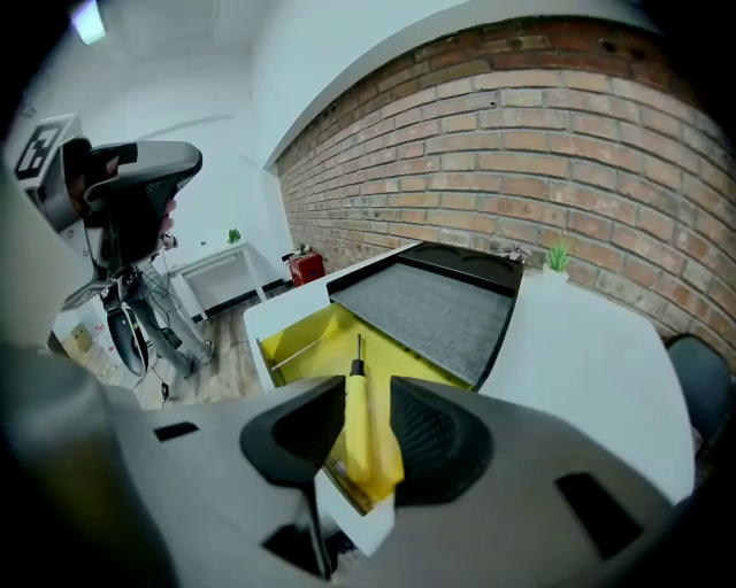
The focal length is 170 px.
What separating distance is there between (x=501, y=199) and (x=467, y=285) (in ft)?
1.130

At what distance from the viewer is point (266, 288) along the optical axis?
1925mm

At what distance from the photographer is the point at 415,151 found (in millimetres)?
464

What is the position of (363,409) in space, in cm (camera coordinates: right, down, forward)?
(-0.3, 9.9, 12.8)

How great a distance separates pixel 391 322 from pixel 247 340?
1567mm

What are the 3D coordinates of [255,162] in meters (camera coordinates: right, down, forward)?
(-1.143, -1.315, 1.337)

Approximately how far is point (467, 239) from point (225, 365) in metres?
1.654

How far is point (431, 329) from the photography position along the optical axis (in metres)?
0.153

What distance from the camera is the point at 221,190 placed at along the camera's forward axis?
1267 mm

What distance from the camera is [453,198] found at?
1.473ft

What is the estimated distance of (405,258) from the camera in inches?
11.04

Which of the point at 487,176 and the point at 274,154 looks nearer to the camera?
the point at 487,176

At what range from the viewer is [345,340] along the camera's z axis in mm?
222

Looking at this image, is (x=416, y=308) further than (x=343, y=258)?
No

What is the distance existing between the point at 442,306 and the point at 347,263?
3.039 ft

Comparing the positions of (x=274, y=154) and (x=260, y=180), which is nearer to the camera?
(x=274, y=154)

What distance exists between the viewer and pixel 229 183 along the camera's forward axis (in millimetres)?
1286

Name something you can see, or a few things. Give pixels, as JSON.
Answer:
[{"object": "handle", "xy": [358, 438]}]
